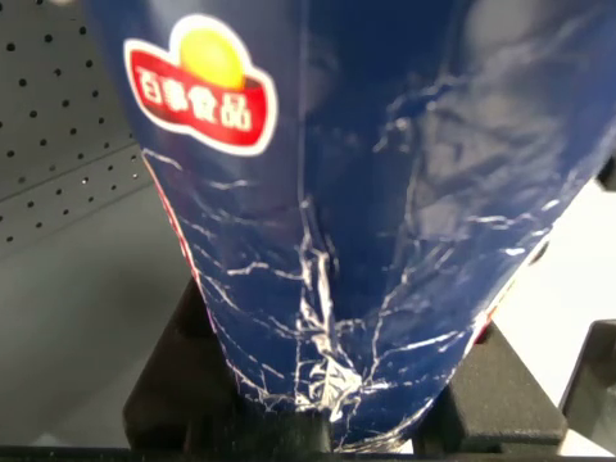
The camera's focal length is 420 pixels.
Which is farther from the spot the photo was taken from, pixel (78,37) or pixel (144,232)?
pixel (144,232)

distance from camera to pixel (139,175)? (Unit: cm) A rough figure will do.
40

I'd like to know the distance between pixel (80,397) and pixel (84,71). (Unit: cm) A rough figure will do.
23

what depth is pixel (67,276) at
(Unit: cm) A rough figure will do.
33

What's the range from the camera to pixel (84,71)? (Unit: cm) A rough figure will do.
30

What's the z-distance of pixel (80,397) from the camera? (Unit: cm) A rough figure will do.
27

